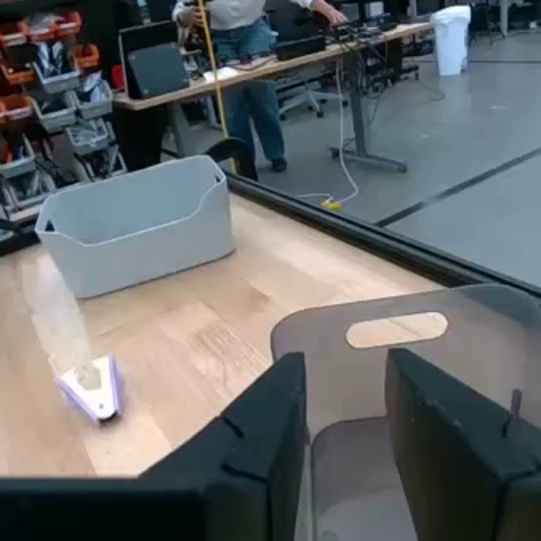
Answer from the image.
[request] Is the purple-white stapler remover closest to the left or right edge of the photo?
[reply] left
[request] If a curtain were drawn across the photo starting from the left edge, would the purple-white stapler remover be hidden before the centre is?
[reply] yes
